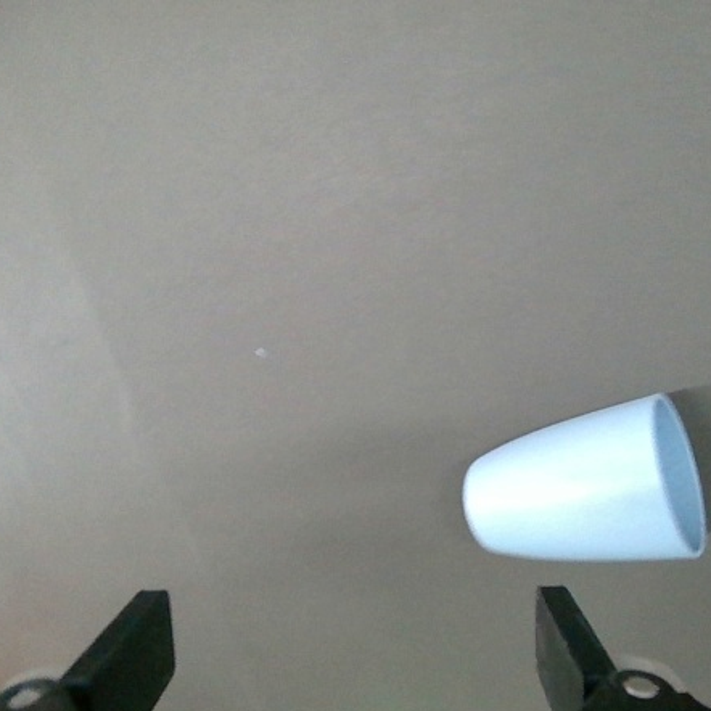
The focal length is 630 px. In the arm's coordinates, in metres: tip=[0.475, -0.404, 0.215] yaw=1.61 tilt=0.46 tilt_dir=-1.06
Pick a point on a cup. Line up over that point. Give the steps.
Cup: at (595, 486)
Spot straight below the gripper: (530, 397)
Error right in the image ≈ 0.044 m
Error up in the image ≈ -0.017 m
Image right, in the arm's axes = (cos(yaw), sin(yaw)) = (cos(1.61), sin(1.61)) = (-0.039, 0.999)
Image up, in the arm's axes = (-sin(yaw), cos(yaw)) = (-0.999, -0.039)
Move = error right * image right + error up * image up = 0.044 * (-0.039, 0.999) + (-0.017) * (-0.999, -0.039) = (0.015, 0.045) m
Target = tip + move = (0.475, -0.404) + (0.015, 0.045) = (0.490, -0.359) m
Distance to move = sqrt(0.015^2 + 0.045^2) = 0.047 m
Lined up already (within 0.02 m)? 0.047 >= 0.02, so no
